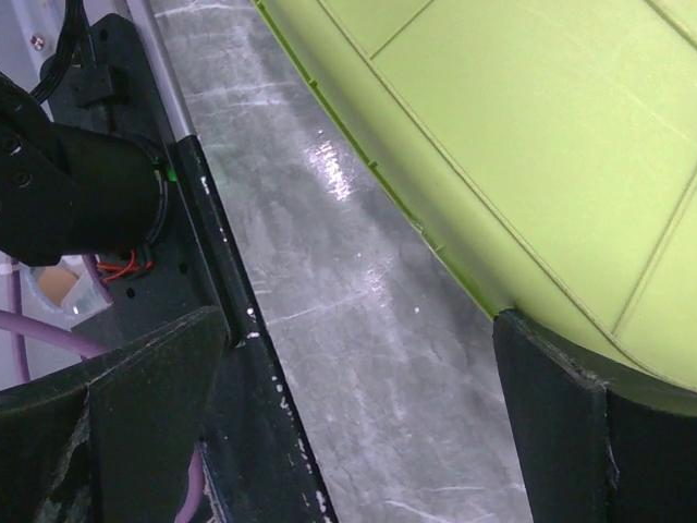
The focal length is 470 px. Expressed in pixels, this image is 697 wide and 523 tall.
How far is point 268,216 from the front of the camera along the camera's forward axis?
0.252 metres

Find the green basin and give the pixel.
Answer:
(582, 142)

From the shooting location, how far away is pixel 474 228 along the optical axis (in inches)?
5.26

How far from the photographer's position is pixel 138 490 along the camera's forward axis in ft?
0.329

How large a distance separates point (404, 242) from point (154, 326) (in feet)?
0.493

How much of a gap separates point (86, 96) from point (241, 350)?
16.9 cm

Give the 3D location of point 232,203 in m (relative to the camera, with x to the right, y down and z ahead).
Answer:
(-0.062, -0.032, 0.260)

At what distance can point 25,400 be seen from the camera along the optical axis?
7.9cm

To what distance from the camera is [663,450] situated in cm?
5.9

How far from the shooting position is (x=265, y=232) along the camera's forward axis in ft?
0.830

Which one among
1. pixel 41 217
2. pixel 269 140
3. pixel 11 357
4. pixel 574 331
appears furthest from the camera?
pixel 11 357

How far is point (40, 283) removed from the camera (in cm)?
30.9

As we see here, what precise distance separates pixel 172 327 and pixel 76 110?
22.1 cm

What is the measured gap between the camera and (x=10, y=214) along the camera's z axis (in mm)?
177

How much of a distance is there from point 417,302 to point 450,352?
1.09 inches

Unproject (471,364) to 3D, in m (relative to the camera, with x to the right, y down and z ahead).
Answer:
(0.057, 0.047, 0.215)

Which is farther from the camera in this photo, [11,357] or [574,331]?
[11,357]

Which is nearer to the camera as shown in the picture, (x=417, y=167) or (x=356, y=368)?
(x=417, y=167)
